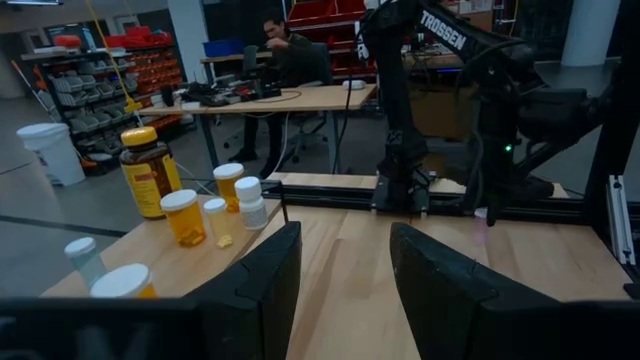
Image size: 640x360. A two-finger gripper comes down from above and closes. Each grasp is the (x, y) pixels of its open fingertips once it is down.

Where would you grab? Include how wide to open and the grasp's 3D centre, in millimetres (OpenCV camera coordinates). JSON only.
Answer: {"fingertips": [[203, 227], [237, 220]], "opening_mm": 43, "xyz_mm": [-131, 52, 416]}

